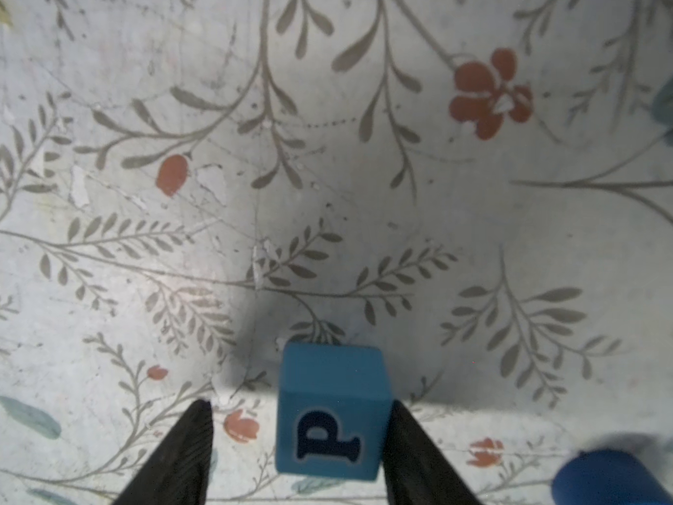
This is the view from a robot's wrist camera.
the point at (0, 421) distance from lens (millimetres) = 105
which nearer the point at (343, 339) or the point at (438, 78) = point at (438, 78)
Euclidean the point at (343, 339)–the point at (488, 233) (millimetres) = 49
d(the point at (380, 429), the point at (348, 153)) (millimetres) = 66
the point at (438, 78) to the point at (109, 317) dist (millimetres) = 110
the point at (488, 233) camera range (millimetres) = 92
